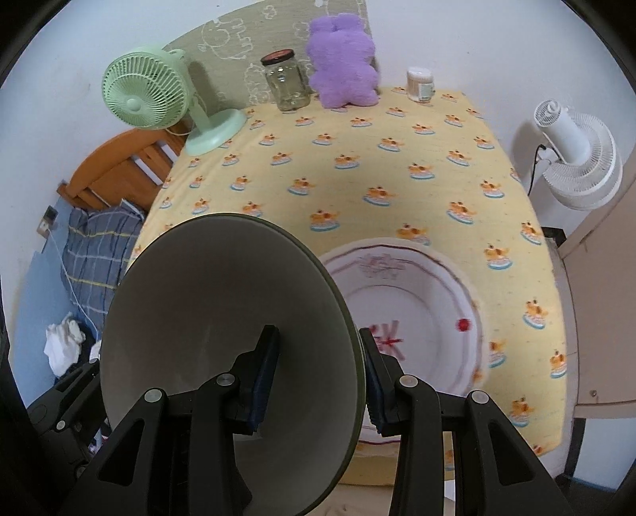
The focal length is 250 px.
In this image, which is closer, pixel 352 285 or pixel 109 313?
pixel 109 313

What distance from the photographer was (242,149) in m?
0.43

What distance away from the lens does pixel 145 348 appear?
0.10 m

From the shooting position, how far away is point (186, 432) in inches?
2.55

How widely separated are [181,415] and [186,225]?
7.4 cm

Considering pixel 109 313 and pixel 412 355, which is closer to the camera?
pixel 109 313

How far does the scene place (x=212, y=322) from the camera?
12.3 centimetres

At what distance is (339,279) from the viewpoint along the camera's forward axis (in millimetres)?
231

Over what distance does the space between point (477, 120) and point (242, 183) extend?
18.68 inches

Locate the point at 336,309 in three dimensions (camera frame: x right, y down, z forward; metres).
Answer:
(0.006, 0.010, 0.067)

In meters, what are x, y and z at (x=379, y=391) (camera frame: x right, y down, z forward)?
(0.021, 0.040, 0.073)

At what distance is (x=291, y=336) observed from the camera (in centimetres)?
10.3

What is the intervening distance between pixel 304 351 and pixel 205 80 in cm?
68.0

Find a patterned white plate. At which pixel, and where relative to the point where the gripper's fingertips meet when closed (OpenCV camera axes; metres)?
(417, 302), offset (0.096, -0.008, 0.090)

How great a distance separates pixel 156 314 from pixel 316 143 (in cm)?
37.8

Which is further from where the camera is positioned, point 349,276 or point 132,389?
point 349,276

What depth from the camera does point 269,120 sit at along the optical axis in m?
0.46

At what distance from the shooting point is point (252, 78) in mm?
445
